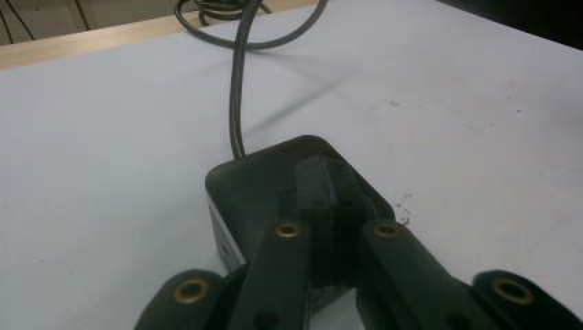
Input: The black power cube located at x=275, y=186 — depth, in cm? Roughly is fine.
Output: 12 centimeters.
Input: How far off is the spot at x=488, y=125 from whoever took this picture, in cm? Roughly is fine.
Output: 26 centimeters.
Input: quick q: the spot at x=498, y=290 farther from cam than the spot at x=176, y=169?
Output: Nope.
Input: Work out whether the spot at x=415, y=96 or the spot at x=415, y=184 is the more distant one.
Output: The spot at x=415, y=96.
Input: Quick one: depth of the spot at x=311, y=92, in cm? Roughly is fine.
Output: 27 centimeters.
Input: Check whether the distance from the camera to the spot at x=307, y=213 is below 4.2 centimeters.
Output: Nope.
